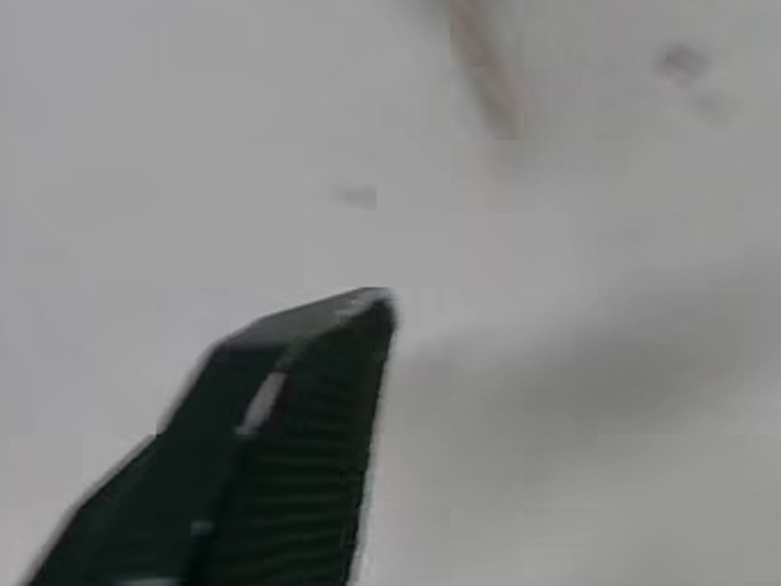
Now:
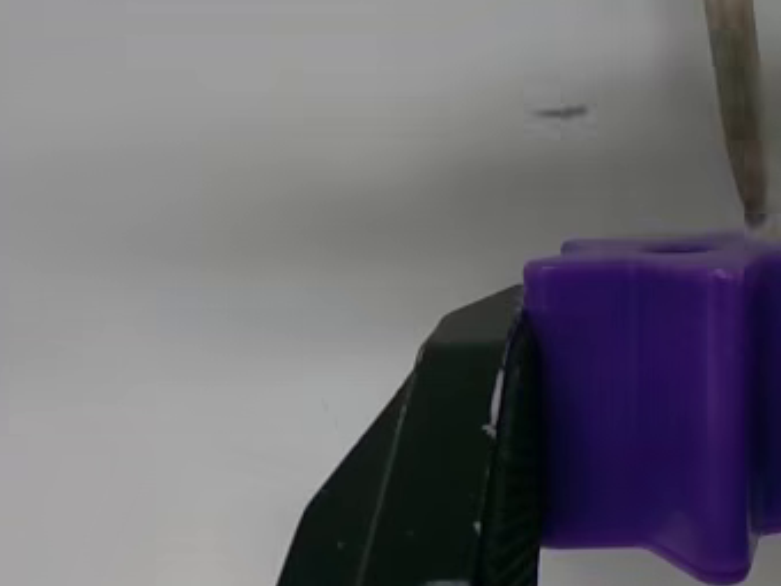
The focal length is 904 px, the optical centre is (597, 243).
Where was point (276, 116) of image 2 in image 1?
[149, 242]
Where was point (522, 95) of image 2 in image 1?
[334, 190]
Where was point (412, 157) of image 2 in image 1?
[258, 251]
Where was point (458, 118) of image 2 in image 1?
[289, 216]
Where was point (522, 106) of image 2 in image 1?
[336, 198]
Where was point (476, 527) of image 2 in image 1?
on the gripper
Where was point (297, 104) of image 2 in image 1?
[164, 230]
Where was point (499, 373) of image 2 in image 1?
on the gripper
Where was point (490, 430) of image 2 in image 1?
on the gripper
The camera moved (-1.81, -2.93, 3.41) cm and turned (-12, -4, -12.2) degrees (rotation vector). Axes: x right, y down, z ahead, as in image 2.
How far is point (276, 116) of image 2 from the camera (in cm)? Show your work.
Match in image 1: (149, 242)
Lens distortion: small
Corrected for the turn = (149, 242) rotated by (12, 4, 12.2) degrees = (242, -35)
Disparity in y = -35 - 116 = -151 px
Pixels from centre = -35 - 243 = -278 px
Depth = (focal length · move down - pixels from centre · move ahead) / disparity = (904 · (-2.93) - (-278) · 3.41) / (-151) = (-2648.72 - (-947.98)) / (-151) = -1700.74 / (-151) = 11.3 cm
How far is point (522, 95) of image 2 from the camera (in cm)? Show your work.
Match in image 1: (334, 190)
Lens distortion: small
Corrected for the turn = (334, 190) rotated by (12, 4, 12.2) degrees = (430, -51)
Disparity in y = -51 - 95 = -146 px
Pixels from centre = -51 - 243 = -294 px
Depth = (focal length · move down - pixels from centre · move ahead) / disparity = (904 · (-2.93) - (-294) · 3.41) / (-146) = (-2648.72 - (-1002.54)) / (-146) = -1646.18 / (-146) = 11.3 cm
